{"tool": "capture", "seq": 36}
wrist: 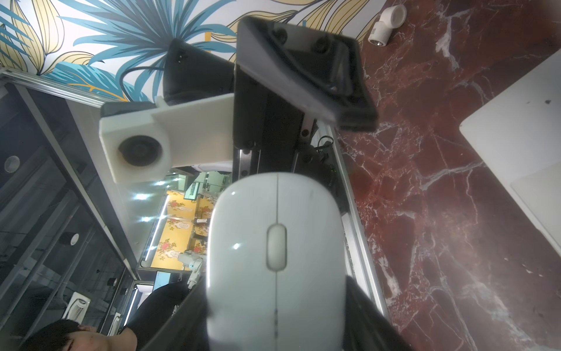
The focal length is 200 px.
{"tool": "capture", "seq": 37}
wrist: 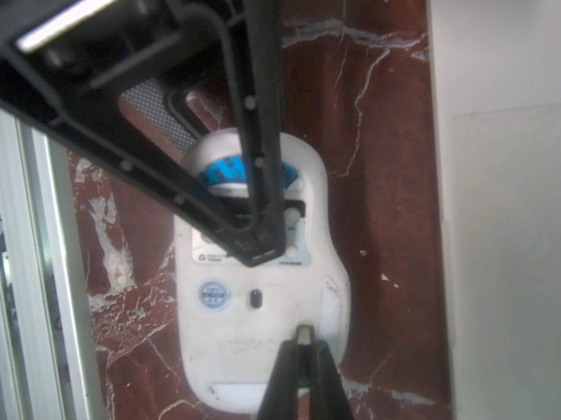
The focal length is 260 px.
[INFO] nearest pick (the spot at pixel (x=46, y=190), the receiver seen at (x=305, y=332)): the receiver seen at (x=305, y=332)
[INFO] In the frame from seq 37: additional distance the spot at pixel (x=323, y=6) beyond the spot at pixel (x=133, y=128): 49 mm
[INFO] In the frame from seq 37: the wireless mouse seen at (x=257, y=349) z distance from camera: 100 mm
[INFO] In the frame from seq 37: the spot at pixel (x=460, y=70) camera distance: 105 mm
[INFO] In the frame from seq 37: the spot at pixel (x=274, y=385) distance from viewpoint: 73 mm
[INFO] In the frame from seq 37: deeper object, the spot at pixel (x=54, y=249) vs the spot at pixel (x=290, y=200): the spot at pixel (x=54, y=249)
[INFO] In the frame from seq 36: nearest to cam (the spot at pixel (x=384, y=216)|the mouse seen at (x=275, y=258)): the mouse seen at (x=275, y=258)
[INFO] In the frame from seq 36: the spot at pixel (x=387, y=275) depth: 306 mm
